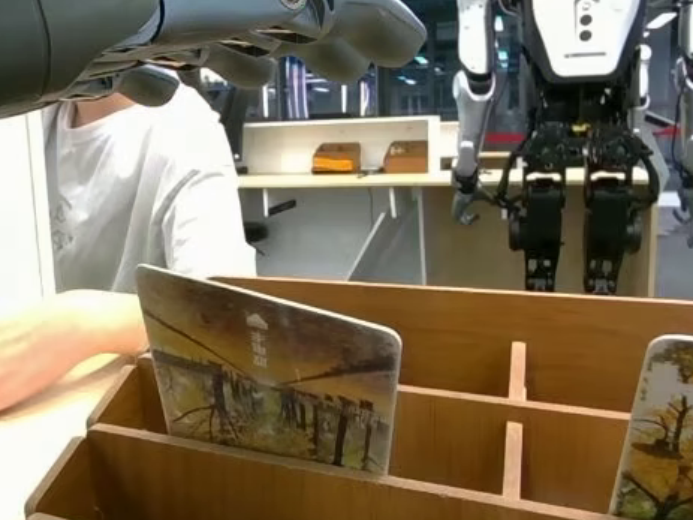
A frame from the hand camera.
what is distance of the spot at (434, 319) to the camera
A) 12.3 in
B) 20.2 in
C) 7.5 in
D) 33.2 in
C) 7.5 in
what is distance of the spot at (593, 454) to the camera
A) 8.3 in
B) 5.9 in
B) 5.9 in
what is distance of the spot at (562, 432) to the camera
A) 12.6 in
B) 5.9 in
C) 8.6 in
B) 5.9 in
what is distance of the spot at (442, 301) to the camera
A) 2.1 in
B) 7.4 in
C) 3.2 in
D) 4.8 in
B) 7.4 in
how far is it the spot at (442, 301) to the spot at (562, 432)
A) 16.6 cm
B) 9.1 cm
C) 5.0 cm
C) 5.0 cm
